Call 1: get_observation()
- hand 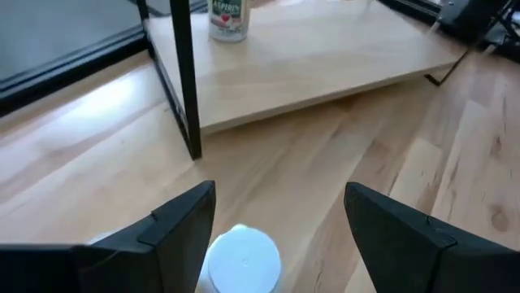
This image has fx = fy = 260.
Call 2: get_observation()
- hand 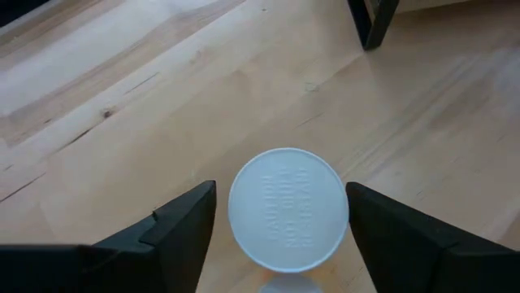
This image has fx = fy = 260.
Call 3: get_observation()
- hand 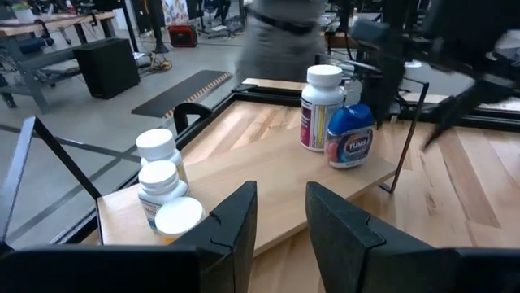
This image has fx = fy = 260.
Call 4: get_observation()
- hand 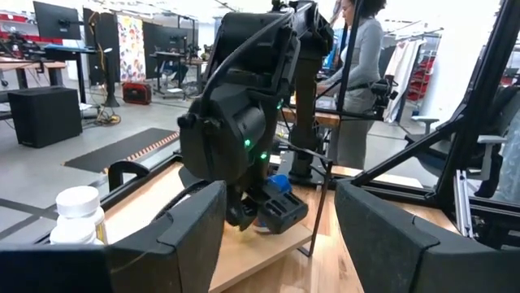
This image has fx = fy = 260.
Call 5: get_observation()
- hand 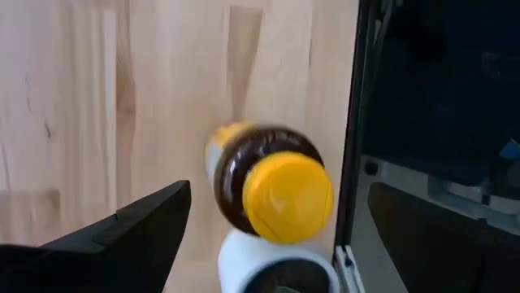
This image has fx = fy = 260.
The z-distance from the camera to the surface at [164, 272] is 8 centimetres.
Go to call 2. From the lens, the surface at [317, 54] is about 19 centimetres away.
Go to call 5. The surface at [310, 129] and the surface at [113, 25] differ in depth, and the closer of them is the surface at [113, 25].
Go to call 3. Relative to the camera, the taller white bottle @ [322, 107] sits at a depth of 39 centimetres.
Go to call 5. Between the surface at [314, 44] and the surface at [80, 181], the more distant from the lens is the surface at [314, 44].
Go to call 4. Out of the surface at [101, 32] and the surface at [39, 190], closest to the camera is the surface at [39, 190].
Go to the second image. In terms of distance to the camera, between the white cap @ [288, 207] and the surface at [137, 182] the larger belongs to the surface at [137, 182].
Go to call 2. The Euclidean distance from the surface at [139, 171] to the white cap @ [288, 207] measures 11 centimetres.
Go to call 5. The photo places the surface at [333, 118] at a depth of 28 centimetres.
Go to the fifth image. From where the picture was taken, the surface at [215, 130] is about 25 centimetres away.
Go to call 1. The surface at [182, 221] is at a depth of 7 centimetres.
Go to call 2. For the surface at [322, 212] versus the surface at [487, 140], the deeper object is the surface at [487, 140].
